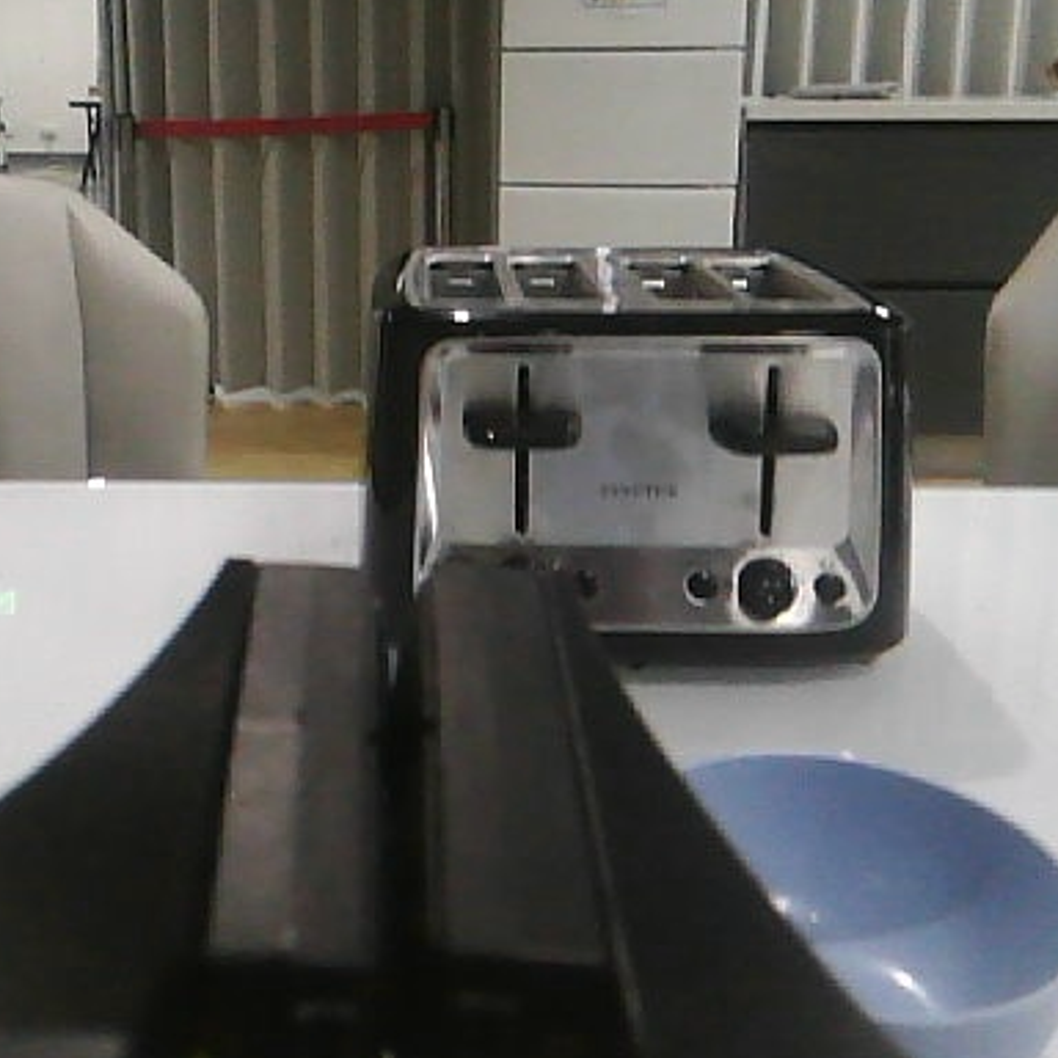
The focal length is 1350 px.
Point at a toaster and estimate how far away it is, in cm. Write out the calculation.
Position in the image: (668, 428)
Edges: (368, 450), (908, 457)
Size in pixels = √((908 - 368)² + (457 - 450)²) = 540 px
Real size ≈ 24.8 cm
Distance = focal length × real size / size in pixels = 1350 × 24.8 / 540 = 62.0 cm
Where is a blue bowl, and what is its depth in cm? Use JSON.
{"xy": [938, 913], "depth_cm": 43.5}
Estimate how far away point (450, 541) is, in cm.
63.9
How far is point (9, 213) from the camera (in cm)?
161.3
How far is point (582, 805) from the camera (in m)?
0.083
